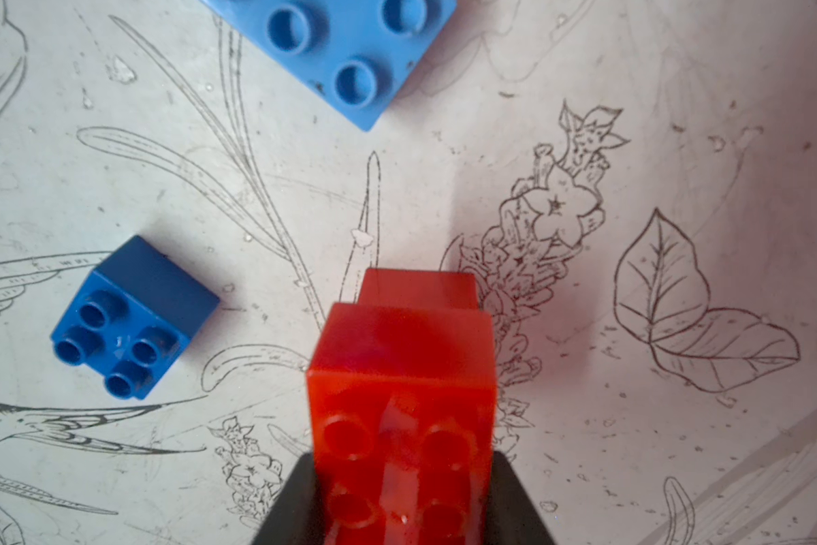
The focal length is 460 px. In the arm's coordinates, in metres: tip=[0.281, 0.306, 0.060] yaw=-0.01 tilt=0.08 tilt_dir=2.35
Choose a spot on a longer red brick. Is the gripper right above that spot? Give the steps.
Longer red brick: pixel (397, 441)
Spot straight below the gripper: (403, 481)
Error right in the picture: about 0.000 m
Error up in the picture: about 0.020 m
Picture right, in the arm's axes = (cos(yaw), sin(yaw)) = (cos(-0.01), sin(-0.01)) = (1.000, -0.010)
Picture up, in the arm's axes = (-sin(yaw), cos(yaw)) = (0.010, 1.000)
Move = error right * picture right + error up * picture up = 0.000 * (1.000, -0.010) + 0.020 * (0.010, 1.000) = (0.000, 0.020) m
New position = tip + move = (0.281, 0.306) + (0.000, 0.020) = (0.281, 0.326) m
Distance to move = sqrt(0.000^2 + 0.020^2) = 0.02000 m
Lined up (within 0.02 m)? 0.02000 >= 0.02, so no
